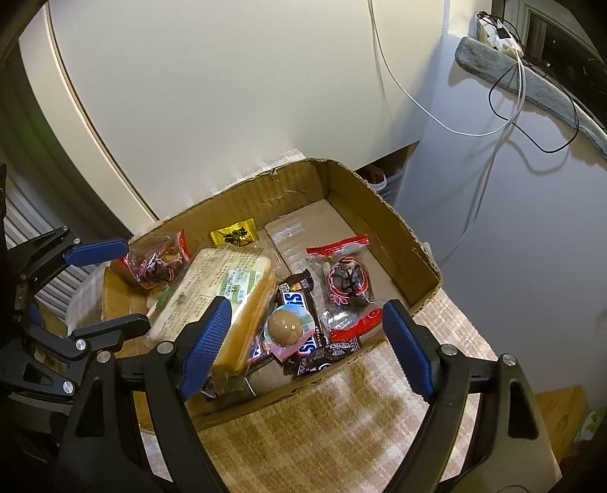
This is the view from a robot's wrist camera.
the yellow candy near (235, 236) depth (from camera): 9.1 inches
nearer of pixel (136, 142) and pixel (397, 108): Pixel (136, 142)
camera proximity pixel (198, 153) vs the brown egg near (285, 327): The brown egg near (285, 327)
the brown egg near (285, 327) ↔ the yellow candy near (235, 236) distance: 4.4 inches
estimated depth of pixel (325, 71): 10.6 inches
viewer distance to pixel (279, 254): 9.2 inches
